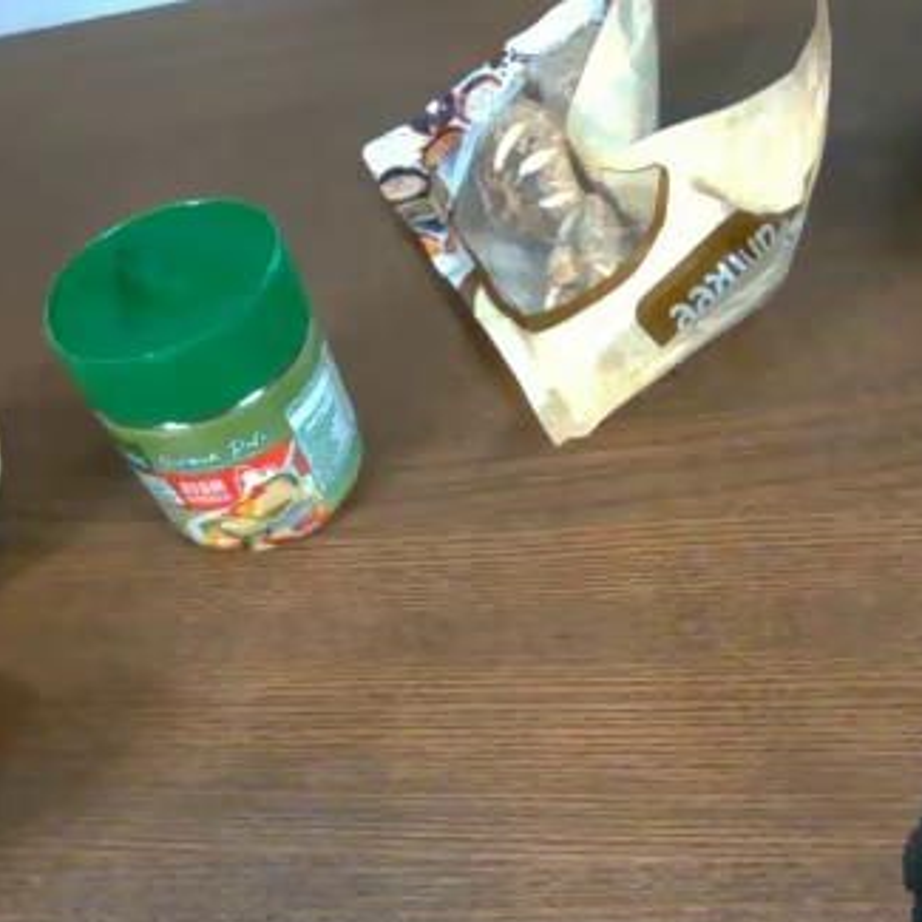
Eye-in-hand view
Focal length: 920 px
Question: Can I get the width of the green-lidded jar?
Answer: Close to 6.2 cm.

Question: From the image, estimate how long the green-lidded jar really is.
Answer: 10.0 cm.

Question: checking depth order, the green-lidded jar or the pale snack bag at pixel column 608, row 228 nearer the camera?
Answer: The green-lidded jar is nearer.

